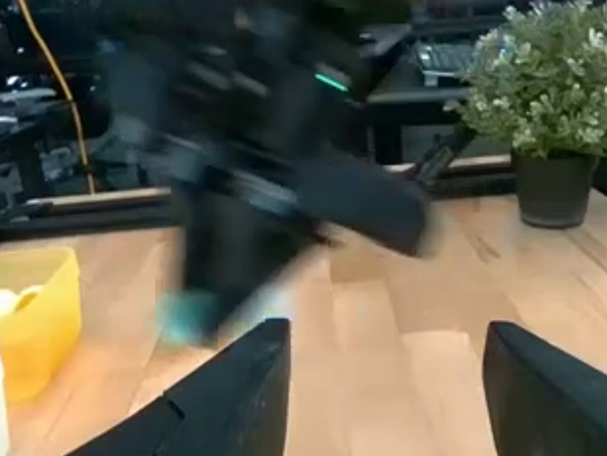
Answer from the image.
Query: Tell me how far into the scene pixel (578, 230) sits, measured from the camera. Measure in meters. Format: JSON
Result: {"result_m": 0.665}
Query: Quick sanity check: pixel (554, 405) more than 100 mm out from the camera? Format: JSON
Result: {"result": false}
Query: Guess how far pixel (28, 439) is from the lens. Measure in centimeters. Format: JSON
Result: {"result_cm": 41.3}
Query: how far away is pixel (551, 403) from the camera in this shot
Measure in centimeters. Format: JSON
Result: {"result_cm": 7.8}
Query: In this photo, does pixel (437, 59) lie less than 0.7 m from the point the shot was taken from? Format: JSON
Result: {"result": false}
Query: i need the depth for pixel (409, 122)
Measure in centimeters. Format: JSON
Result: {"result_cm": 115.4}
